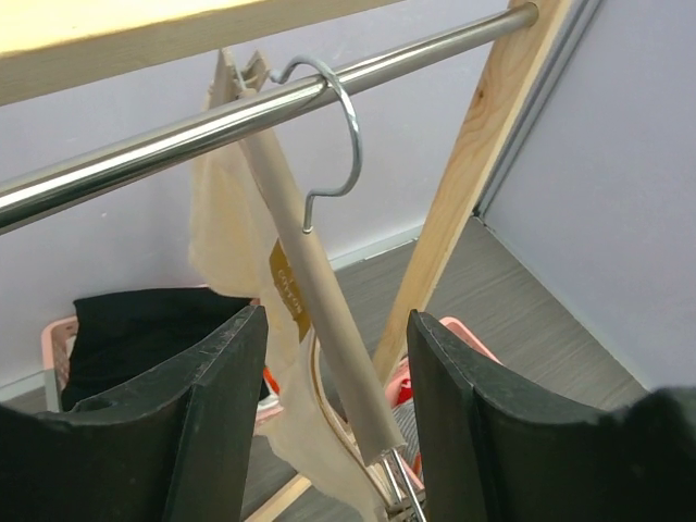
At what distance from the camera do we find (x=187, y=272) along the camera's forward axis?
25.88 inches

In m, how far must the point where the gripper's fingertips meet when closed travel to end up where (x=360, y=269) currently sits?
0.688

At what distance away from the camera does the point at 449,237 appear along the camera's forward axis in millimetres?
320

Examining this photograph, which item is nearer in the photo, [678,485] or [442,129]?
[678,485]

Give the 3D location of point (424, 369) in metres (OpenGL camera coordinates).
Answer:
(0.019, -0.026, -0.115)

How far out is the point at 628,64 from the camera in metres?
0.698

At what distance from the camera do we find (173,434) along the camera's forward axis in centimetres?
6.6

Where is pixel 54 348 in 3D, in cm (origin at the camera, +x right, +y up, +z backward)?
(-35.9, -10.7, -56.5)

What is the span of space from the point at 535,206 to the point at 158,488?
94.2 cm

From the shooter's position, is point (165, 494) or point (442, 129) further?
point (442, 129)

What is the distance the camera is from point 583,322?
2.782ft

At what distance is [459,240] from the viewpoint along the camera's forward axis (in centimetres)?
92.7

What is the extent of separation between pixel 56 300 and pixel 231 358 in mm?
569

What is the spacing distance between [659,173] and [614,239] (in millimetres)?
133

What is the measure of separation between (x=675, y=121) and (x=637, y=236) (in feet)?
0.609

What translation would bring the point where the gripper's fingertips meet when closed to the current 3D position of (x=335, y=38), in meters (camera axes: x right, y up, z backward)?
(-0.010, 0.270, -0.381)

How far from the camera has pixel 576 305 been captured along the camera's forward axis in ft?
2.852

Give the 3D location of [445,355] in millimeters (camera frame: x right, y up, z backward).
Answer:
(21, -20, -102)

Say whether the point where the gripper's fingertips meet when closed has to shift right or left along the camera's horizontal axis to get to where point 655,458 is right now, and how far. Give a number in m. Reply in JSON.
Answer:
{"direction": "right", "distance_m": 0.029}

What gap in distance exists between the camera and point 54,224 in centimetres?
49.1

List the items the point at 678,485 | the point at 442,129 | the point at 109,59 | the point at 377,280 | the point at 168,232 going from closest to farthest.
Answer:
1. the point at 678,485
2. the point at 109,59
3. the point at 168,232
4. the point at 442,129
5. the point at 377,280

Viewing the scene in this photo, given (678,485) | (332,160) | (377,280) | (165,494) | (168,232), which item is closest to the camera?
(678,485)

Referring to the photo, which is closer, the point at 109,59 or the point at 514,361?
the point at 109,59

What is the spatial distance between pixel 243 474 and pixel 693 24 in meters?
0.784

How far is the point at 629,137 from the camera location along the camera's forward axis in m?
0.730

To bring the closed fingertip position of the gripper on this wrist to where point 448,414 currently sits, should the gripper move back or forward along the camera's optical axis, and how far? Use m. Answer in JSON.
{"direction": "back", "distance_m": 0.058}

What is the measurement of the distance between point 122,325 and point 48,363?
91mm
